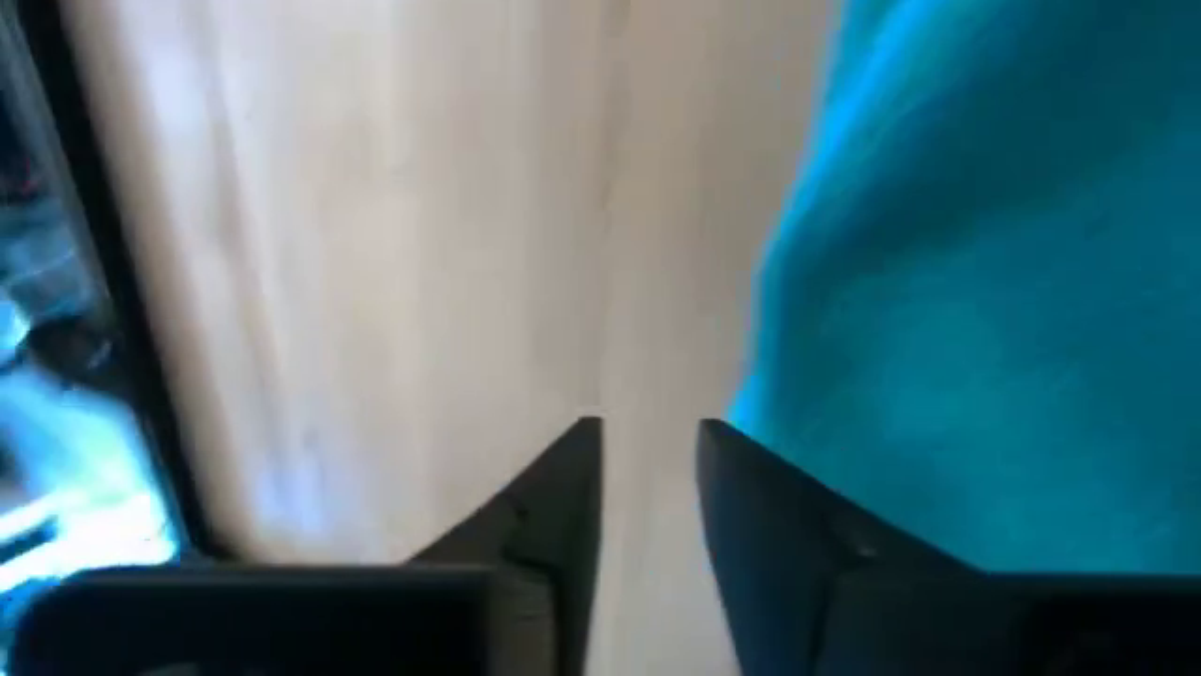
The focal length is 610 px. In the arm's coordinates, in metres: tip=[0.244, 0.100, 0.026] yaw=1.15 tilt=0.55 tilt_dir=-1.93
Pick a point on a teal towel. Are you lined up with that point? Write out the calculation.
Teal towel: at (972, 384)
Spot straight below the gripper: (730, 380)
Offset right in the image ≈ 0.045 m
Offset up in the image ≈ 0.009 m
Image right, in the arm's axes = (cos(yaw), sin(yaw)) = (cos(1.15), sin(1.15)) = (0.408, 0.913)
Image up, in the arm's axes = (-sin(yaw), cos(yaw)) = (-0.913, 0.408)
Move = offset right × image right + offset up × image up = 0.045 × (0.408, 0.913) + 0.009 × (-0.913, 0.408) = (0.010, 0.045) m
Goal = tip + move = (0.244, 0.100) + (0.010, 0.045) = (0.254, 0.145) m
Length of the move = √(0.010² + 0.045²) = 0.046 m
Lined up (within 0.02 m)? 0.046 ≥ 0.02, so no
